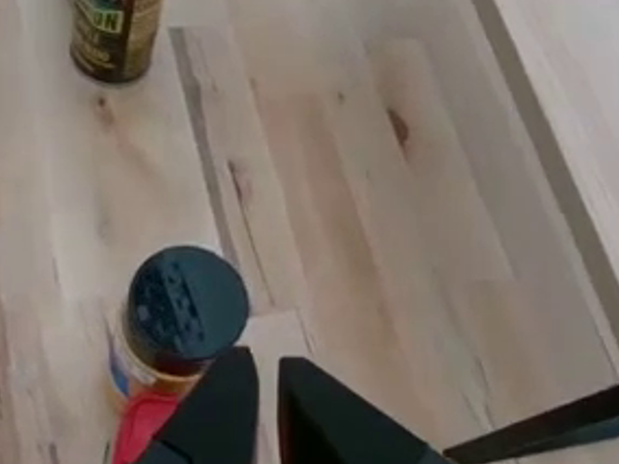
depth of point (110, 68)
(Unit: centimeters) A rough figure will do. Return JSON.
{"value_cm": 40}
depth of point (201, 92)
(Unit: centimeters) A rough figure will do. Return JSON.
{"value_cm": 43}
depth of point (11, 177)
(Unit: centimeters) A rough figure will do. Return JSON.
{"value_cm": 37}
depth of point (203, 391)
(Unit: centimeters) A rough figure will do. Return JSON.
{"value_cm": 9}
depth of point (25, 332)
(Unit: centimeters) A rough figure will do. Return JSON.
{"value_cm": 33}
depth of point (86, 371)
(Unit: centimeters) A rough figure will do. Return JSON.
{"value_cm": 34}
